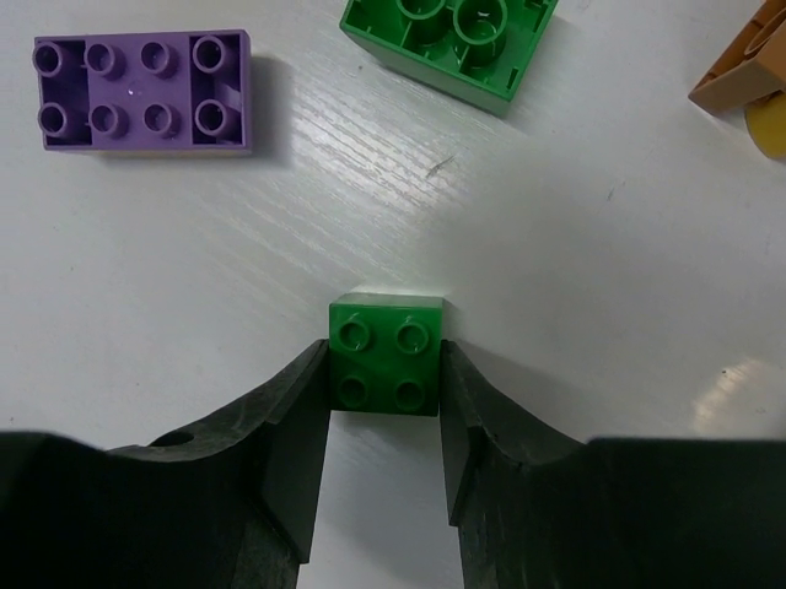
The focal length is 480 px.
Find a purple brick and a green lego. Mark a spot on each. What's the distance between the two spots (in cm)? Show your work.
Purple brick: pixel (138, 91), depth ≈ 13.2 cm
Green lego: pixel (386, 336), depth ≈ 13.6 cm
Offset in the image plane ≈ 9.6 cm
Depth offset = 13.6 − 13.2 = 0.4 cm
Distance = √(offset in the image plane² + depth offset²) = √(9.6² + 0.4²) = 9.6 cm
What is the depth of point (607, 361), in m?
0.145
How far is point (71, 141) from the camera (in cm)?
13.8
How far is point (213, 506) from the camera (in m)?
0.057
